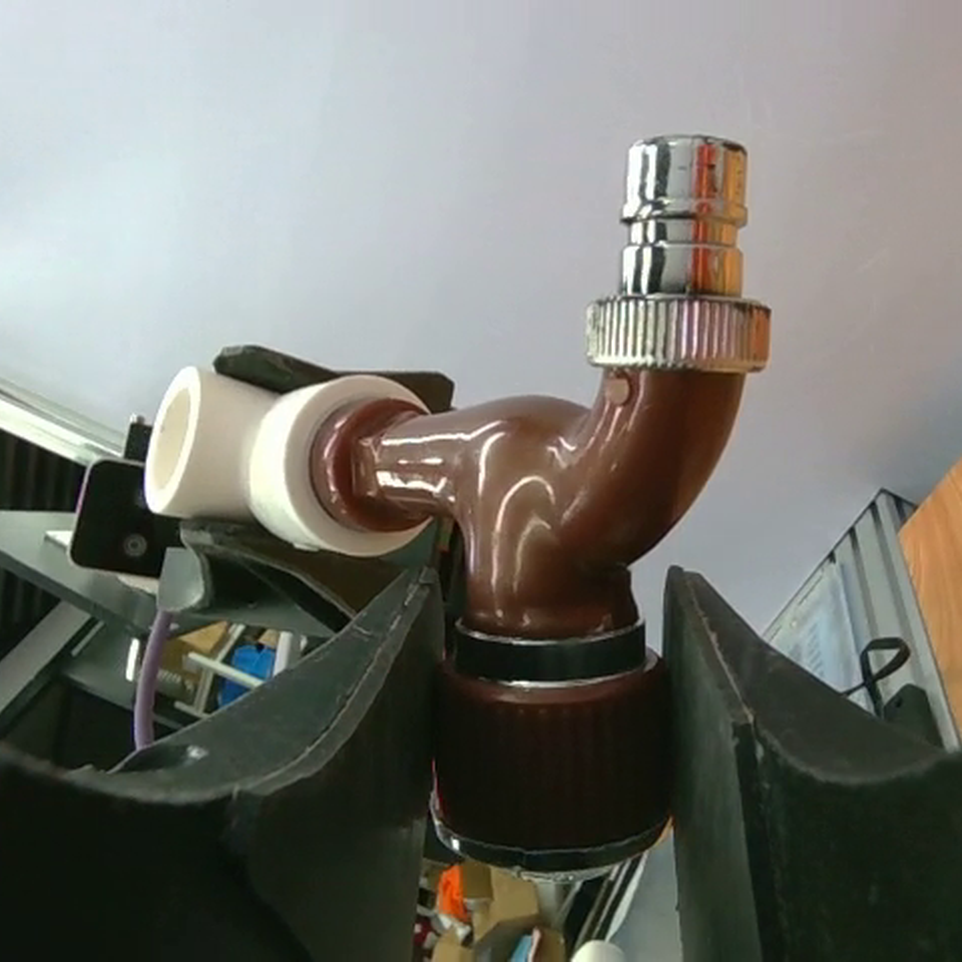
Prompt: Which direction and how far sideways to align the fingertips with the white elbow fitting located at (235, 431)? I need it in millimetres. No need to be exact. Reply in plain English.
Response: Close to 64 mm to the left.

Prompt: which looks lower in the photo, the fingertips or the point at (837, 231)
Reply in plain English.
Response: In the photo, the fingertips appear lower than the point at (837, 231).

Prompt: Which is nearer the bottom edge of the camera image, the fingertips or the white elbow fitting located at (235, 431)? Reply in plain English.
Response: The fingertips are nearer the bottom of the camera image than the white elbow fitting located at (235, 431).

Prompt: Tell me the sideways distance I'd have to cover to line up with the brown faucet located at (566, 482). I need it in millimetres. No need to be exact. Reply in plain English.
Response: About 8 mm to the right, I think.

